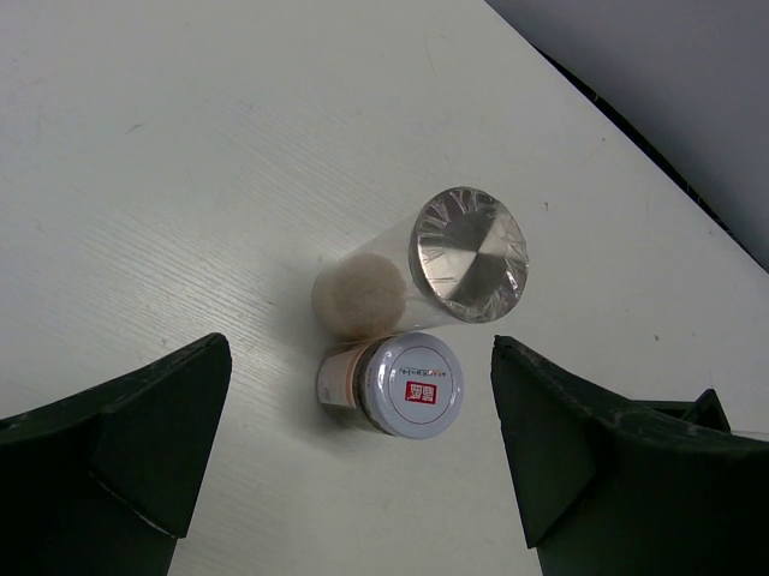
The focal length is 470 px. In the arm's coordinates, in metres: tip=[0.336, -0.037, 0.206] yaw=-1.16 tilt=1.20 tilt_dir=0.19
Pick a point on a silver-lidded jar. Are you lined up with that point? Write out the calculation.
Silver-lidded jar: at (470, 255)
Where the gripper would land if lowered straight down: (225, 380)
Gap right in the picture ~ 0.079 m
Gap up in the picture ~ 0.055 m
Picture right, in the arm's axes = (cos(yaw), sin(yaw)) = (cos(-1.16), sin(-1.16)) = (0.399, -0.917)
Picture up, in the arm's axes = (-sin(yaw), cos(yaw)) = (0.917, 0.399)
Move = gap right * picture right + gap up * picture up = 0.079 * (0.399, -0.917) + 0.055 * (0.917, 0.399) = (0.082, -0.050) m
New position = tip + move = (0.336, -0.037) + (0.082, -0.050) = (0.418, -0.087) m
Length of the move = sqrt(0.082**2 + (-0.050)**2) = 0.096 m
Lined up (within 0.02 m)? 0.096 >= 0.02, so no
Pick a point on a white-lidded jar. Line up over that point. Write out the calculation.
White-lidded jar: at (409, 387)
Where the gripper would land if lowered straight down: (225, 380)
Gap right in the picture ~ 0.081 m
Gap up in the picture ~ -0.006 m
Picture right, in the arm's axes = (cos(yaw), sin(yaw)) = (cos(-1.16), sin(-1.16)) = (0.399, -0.917)
Picture up, in the arm's axes = (-sin(yaw), cos(yaw)) = (0.917, 0.399)
Move = gap right * picture right + gap up * picture up = 0.081 * (0.399, -0.917) + (-0.006) * (0.917, 0.399) = (0.027, -0.077) m
New position = tip + move = (0.336, -0.037) + (0.027, -0.077) = (0.363, -0.114) m
Length of the move = sqrt(0.027**2 + (-0.077)**2) = 0.082 m
Already lined up (within 0.02 m)? 0.082 >= 0.02, so no
